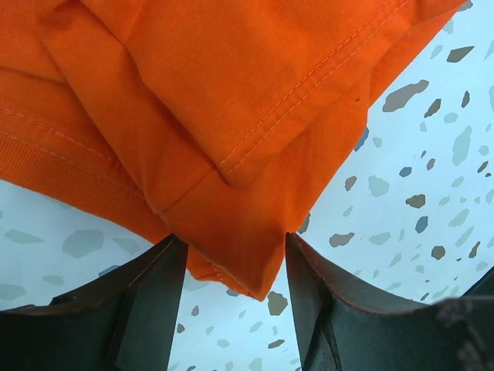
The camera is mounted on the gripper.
range to the orange cloth located at <194, 119> from gripper tips (mm) = 62
